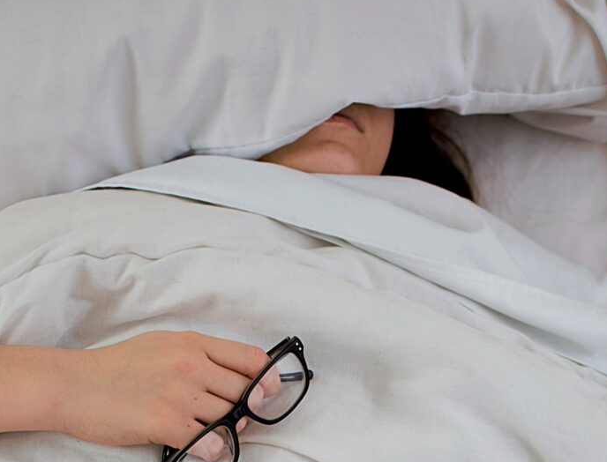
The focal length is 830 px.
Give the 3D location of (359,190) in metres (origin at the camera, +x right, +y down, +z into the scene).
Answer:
(0.06, -0.04, 0.86)

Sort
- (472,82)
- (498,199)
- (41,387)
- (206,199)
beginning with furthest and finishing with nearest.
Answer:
1. (498,199)
2. (472,82)
3. (206,199)
4. (41,387)

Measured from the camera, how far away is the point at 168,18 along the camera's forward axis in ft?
2.60

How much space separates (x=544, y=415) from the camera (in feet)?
2.20

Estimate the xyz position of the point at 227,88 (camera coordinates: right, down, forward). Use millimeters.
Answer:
(-76, -141, 828)

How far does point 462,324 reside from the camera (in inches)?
28.4

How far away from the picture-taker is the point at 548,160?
110cm

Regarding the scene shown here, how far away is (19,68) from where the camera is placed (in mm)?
771

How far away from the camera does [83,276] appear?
717 mm

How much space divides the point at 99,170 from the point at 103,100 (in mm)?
79

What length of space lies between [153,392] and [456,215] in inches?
15.6

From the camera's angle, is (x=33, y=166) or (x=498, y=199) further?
(x=498, y=199)

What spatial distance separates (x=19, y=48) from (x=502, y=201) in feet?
2.08

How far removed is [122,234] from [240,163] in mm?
146

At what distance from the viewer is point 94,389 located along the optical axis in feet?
2.12

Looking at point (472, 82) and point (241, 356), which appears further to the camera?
point (472, 82)

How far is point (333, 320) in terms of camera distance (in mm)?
696

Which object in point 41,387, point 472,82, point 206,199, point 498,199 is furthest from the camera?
point 498,199

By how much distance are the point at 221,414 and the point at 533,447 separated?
0.82 feet

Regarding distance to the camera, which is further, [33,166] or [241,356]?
[33,166]

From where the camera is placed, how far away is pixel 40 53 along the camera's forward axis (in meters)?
0.77

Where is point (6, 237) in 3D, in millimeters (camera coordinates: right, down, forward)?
(-262, 6, 732)

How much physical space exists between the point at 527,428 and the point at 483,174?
51 cm
